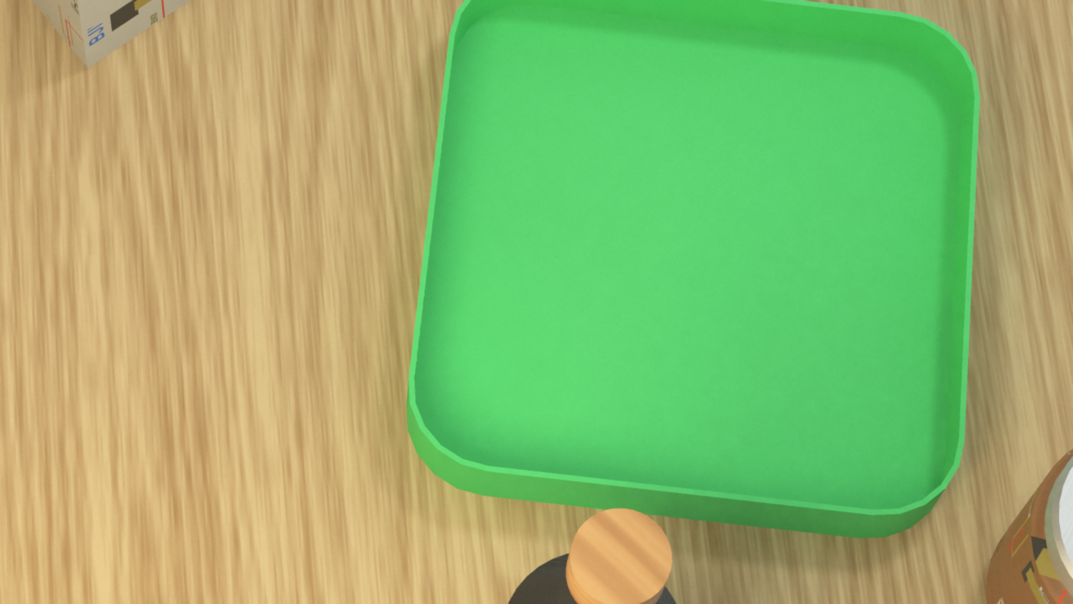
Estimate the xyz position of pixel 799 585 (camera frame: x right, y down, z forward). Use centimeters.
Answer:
(9.8, 10.6, 112.4)

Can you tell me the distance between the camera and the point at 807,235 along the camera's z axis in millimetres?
1173

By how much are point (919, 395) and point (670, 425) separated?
9.8 cm

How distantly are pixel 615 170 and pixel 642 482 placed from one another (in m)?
0.129

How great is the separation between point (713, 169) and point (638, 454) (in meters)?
0.123

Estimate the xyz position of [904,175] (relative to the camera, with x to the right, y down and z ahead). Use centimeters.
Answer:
(14.5, -5.0, 118.6)

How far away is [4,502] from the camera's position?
111.4 cm

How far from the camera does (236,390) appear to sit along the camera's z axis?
1136mm

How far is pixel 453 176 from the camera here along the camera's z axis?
3.844 feet

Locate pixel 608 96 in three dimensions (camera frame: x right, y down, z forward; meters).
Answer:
(0.028, -0.081, 1.189)

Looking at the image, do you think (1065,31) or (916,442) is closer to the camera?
(916,442)

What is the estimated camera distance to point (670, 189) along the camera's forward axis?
1176 mm

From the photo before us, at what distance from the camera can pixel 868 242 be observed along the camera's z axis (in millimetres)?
1174

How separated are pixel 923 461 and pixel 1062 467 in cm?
9.2

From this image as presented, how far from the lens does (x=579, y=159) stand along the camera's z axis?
117.8 centimetres

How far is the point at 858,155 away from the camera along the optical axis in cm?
118.7

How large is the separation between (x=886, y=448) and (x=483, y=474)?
0.157 m

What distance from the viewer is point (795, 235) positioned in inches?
46.17

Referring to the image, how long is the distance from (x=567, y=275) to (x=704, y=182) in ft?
0.223

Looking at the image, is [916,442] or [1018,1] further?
[1018,1]
